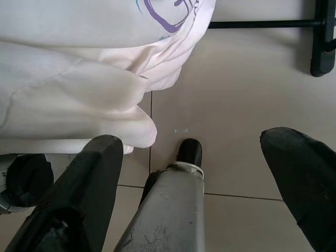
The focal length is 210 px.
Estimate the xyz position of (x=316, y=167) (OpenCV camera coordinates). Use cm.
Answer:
(4.6, 1.4, 6.6)

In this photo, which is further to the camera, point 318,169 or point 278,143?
point 278,143

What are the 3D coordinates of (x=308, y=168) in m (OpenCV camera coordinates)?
(0.046, 0.015, 0.069)

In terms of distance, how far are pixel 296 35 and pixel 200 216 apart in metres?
0.551

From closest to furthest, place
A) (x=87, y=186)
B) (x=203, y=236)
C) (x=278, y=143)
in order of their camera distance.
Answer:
(x=87, y=186) → (x=278, y=143) → (x=203, y=236)

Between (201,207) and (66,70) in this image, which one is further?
(201,207)

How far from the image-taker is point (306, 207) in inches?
2.82

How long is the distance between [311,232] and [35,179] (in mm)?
361

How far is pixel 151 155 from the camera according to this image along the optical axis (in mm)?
657

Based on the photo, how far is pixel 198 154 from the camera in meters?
0.601

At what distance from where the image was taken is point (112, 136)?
0.097 metres

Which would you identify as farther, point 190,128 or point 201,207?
point 190,128

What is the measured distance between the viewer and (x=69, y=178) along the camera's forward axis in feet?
0.211

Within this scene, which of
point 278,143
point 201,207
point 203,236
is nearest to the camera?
point 278,143

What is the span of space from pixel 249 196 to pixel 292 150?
59.5cm

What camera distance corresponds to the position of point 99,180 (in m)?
0.071

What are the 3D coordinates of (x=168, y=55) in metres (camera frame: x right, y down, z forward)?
(0.000, -0.075, 0.237)

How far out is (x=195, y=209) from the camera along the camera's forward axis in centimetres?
19.3

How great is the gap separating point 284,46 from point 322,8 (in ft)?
0.346

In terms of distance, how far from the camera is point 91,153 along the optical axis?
0.247ft

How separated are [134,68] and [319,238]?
6.29 inches

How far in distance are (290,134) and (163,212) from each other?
129 millimetres

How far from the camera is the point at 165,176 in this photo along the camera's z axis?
259 mm
